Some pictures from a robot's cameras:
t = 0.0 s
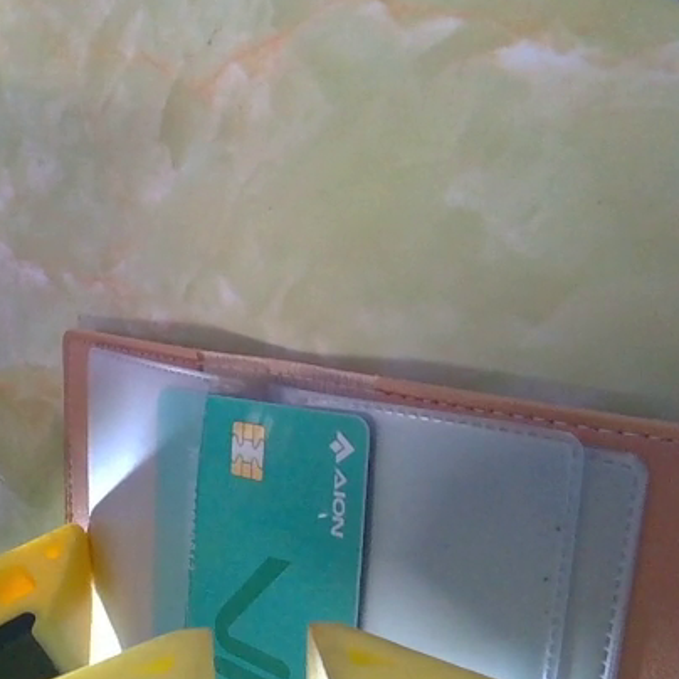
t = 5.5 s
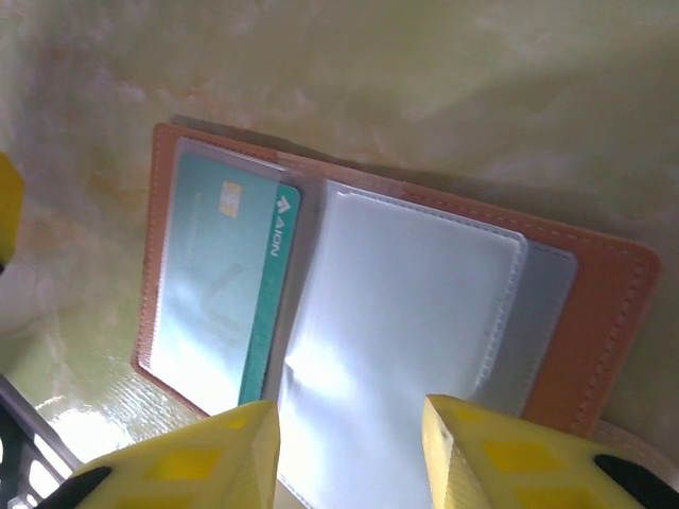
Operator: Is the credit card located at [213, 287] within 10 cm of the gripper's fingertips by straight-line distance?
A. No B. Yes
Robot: B.
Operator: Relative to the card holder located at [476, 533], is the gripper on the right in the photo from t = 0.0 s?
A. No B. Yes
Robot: A.
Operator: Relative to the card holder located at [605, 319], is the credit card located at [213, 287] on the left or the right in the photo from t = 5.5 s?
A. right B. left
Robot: B.
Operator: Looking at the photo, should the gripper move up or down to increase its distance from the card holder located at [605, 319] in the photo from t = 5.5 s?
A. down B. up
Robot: A.
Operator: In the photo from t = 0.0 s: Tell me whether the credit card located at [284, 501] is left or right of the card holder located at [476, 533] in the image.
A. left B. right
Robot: A.
